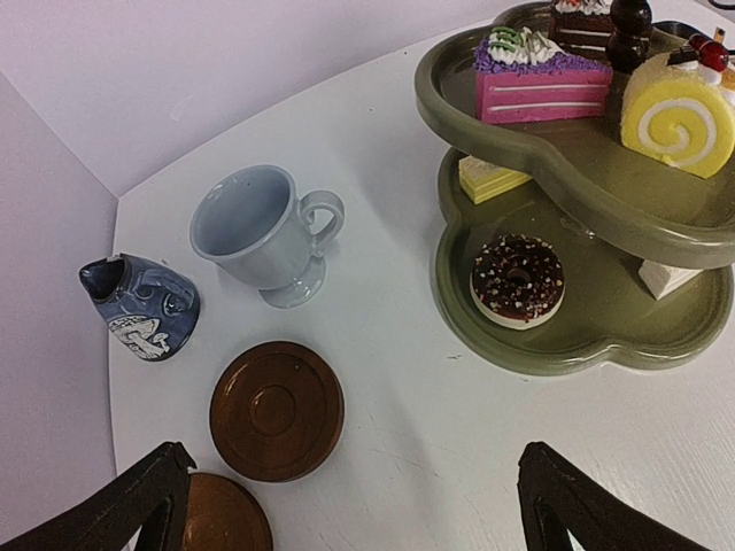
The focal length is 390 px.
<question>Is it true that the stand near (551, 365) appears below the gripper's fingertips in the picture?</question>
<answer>no</answer>
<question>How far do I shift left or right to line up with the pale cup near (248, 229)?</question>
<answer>3.6 inches to the left</answer>
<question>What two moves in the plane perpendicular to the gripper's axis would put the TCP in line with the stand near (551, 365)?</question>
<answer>5.0 inches to the right, 2.7 inches down</answer>
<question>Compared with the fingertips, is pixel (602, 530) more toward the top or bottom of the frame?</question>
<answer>bottom</answer>
